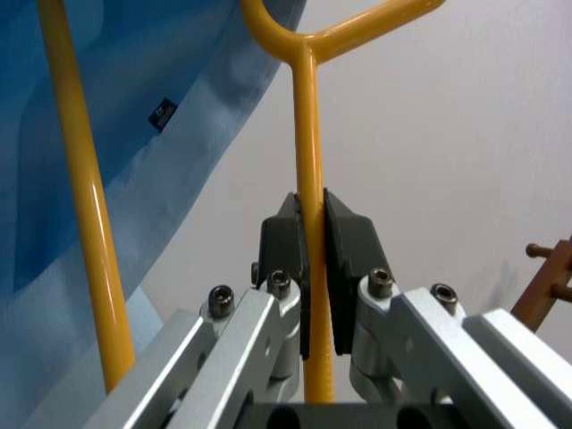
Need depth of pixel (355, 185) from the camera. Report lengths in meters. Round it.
Approx. 0.61 metres
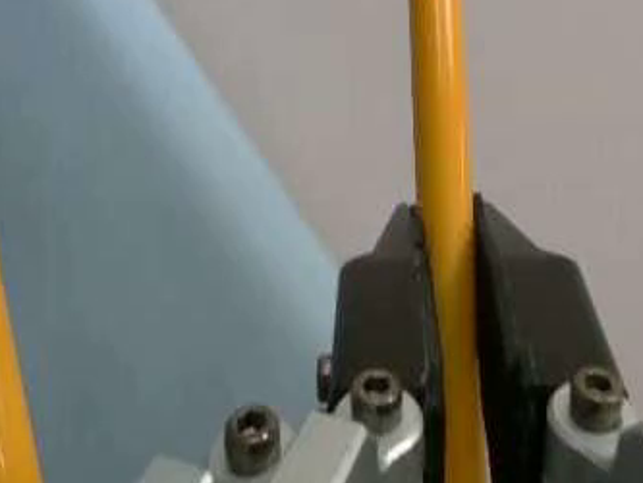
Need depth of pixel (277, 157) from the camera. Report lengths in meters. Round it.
Approx. 0.60 metres
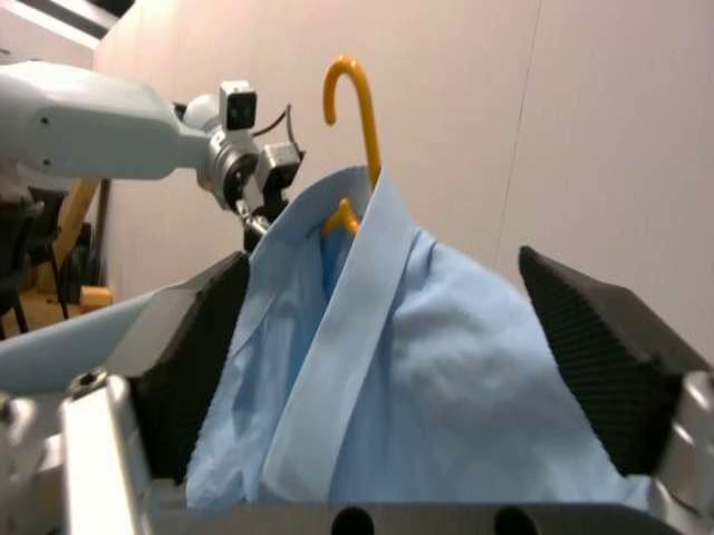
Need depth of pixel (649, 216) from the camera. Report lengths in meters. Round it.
Approx. 0.53 metres
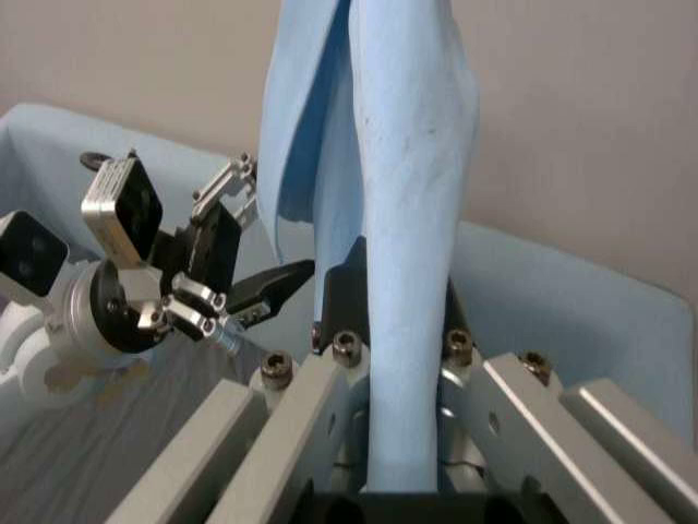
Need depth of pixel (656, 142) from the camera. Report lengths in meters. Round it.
Approx. 0.48 metres
